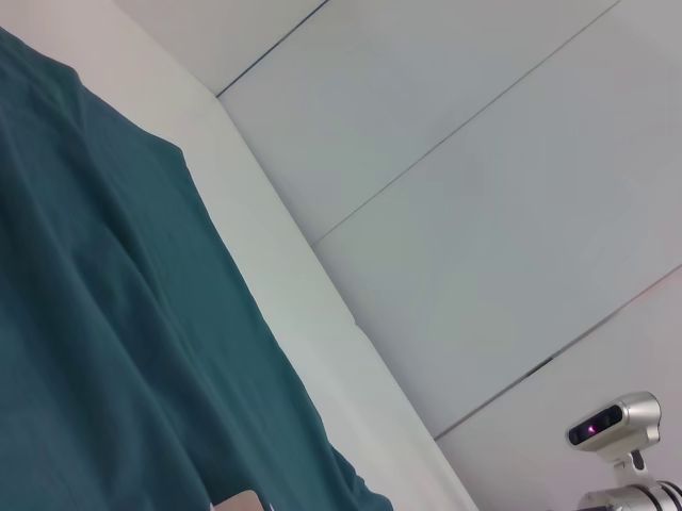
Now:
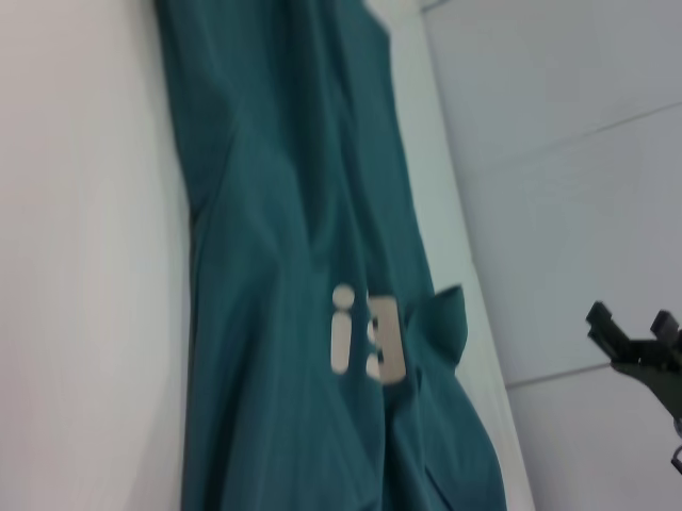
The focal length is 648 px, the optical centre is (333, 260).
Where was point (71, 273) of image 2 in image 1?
out of view
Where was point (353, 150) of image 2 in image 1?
[149, 319]
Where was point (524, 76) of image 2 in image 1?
[336, 123]
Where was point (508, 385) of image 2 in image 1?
[438, 436]
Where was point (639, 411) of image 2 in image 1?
[567, 414]
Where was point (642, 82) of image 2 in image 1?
[444, 95]
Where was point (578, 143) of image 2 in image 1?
[409, 171]
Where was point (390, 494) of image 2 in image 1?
out of view
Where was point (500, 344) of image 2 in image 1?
[413, 396]
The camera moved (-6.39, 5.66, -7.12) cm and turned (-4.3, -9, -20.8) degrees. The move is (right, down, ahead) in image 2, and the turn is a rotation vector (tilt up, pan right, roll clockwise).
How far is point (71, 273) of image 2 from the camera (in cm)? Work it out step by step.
In image 1: out of view, so can't triangulate
Depth by eye: about 20.2 cm
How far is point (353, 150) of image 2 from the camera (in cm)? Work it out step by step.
In image 1: (149, 319)
Lens distortion: small
Corrected for the turn = (149, 319) rotated by (4.3, 9, 20.8) degrees = (253, 221)
Shift in x = 253 - 353 = -100 px
Pixels from centre = 253 - 333 = -80 px
Depth = (focal length * move right - pixels from centre * move ahead) / shift = (648 * (-6.39) - (-80) * (-7.12)) / (-100) = (-4140.72 - 569.6) / (-100) = -4710.32 / (-100) = 47.1 cm
